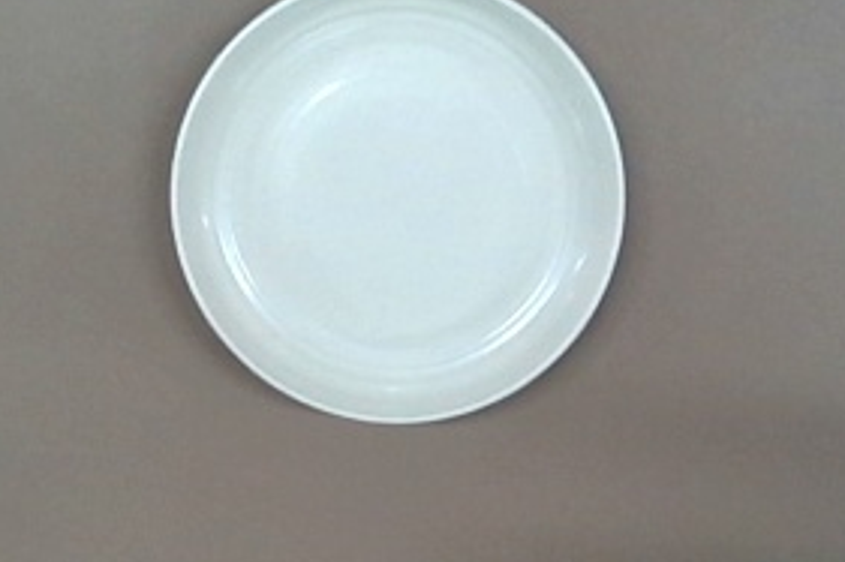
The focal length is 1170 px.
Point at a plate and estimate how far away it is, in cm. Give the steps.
Pixel: (395, 163)
Opposite edges: (172, 196), (623, 196)
Span in the image = 623 - 172 = 451 px
Real span ≈ 19.8 cm
Depth = focal length * real span / span in the image = 1170 * 19.8 / 451 = 51.4 cm
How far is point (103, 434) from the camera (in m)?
0.55
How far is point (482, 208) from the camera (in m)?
0.53
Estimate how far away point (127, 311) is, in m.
0.54
